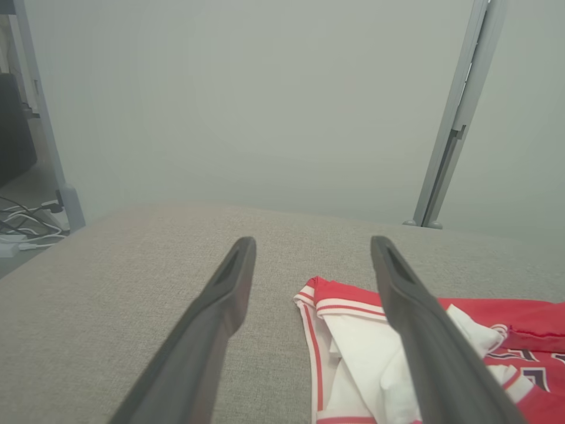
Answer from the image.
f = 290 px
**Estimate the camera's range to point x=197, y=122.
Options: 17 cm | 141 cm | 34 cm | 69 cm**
69 cm

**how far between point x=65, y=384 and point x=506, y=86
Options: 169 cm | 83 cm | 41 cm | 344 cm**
83 cm

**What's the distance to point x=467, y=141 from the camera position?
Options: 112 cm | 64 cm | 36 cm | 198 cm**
64 cm

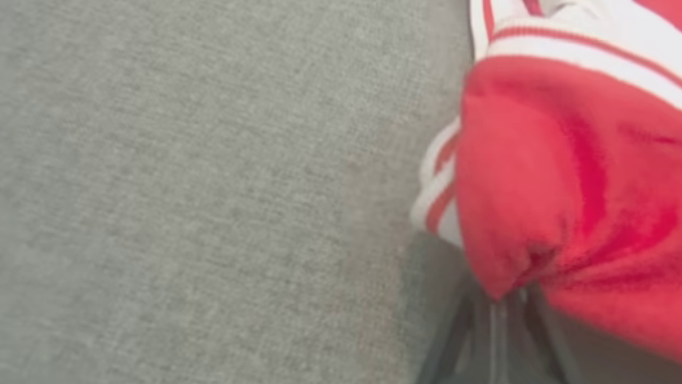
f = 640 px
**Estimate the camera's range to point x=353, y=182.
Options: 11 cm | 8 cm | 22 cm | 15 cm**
15 cm

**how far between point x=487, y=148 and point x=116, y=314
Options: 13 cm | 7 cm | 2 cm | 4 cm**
7 cm

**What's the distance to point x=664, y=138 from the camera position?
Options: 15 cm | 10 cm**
10 cm

